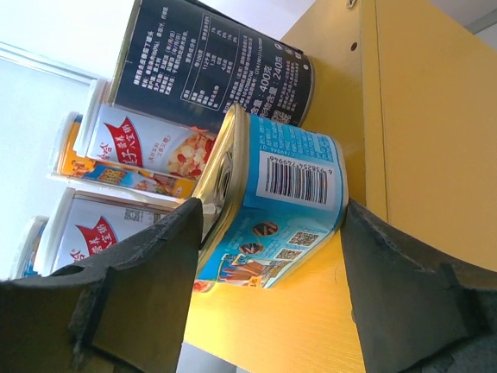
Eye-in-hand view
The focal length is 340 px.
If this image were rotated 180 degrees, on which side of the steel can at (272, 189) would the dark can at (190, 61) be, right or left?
right

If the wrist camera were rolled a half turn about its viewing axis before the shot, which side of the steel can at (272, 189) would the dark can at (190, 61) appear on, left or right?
right

